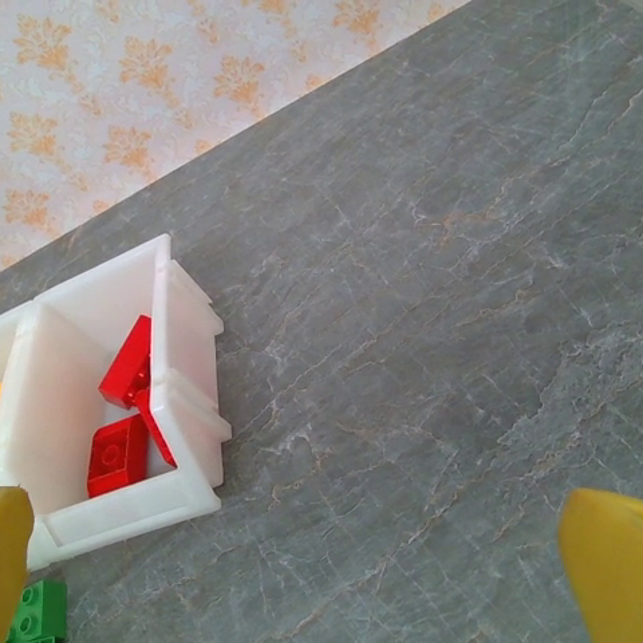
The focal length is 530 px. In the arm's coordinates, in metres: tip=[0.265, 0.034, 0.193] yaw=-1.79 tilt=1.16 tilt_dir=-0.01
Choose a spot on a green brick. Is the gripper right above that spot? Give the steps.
Green brick: pixel (39, 622)
Where the gripper would land: (486, 632)
Error right in the image: about -0.245 m
Error up in the image: about 0.016 m
Image right, in the arm's axes = (cos(yaw), sin(yaw)) = (cos(-1.79), sin(-1.79)) = (-0.217, -0.976)
Image up, in the arm's axes = (-sin(yaw), cos(yaw)) = (0.976, -0.217)
Move = error right * image right + error up * image up = -0.245 * (-0.217, -0.976) + 0.016 * (0.976, -0.217) = (0.069, 0.236) m
Target = tip + move = (0.265, 0.034) + (0.069, 0.236) = (0.334, 0.270) m
Distance to move = sqrt(0.069^2 + 0.236^2) = 0.246 m
Lined up (within 0.02 m)? 0.246 >= 0.02, so no
